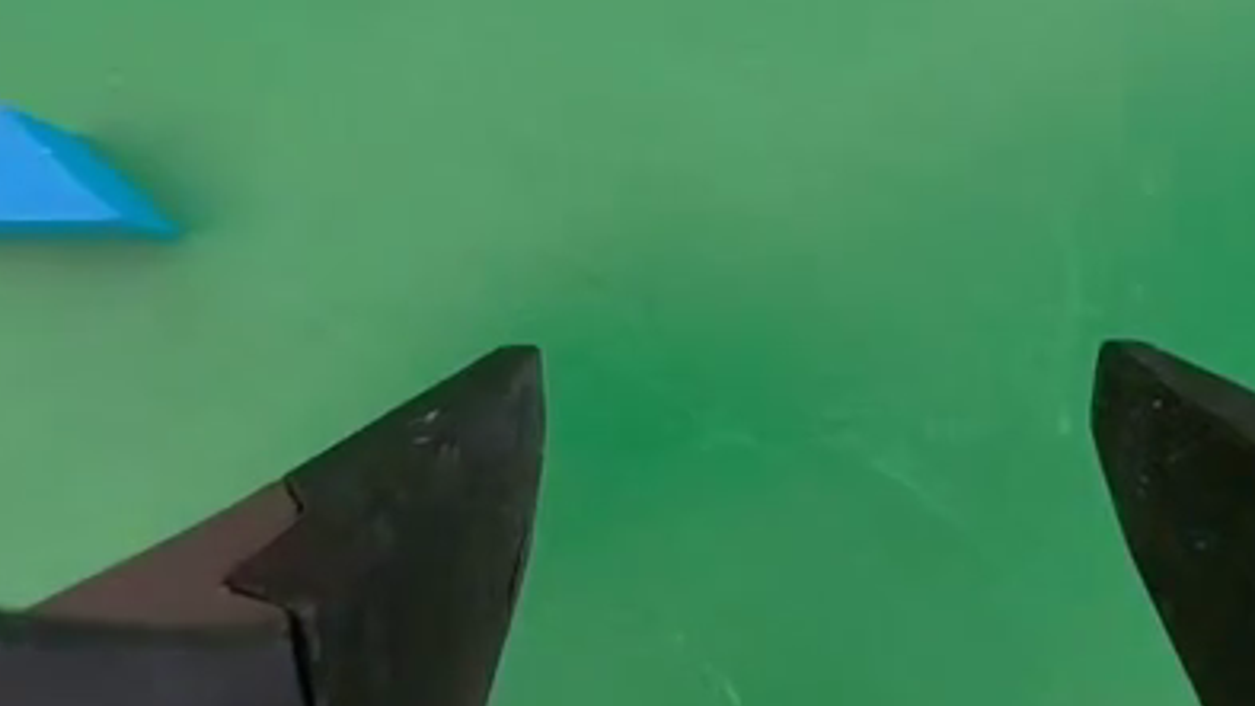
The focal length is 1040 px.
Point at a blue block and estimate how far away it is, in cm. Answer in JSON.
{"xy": [17, 180], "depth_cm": 16.9}
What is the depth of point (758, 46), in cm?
22.4
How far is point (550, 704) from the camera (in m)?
0.20
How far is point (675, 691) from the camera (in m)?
0.21
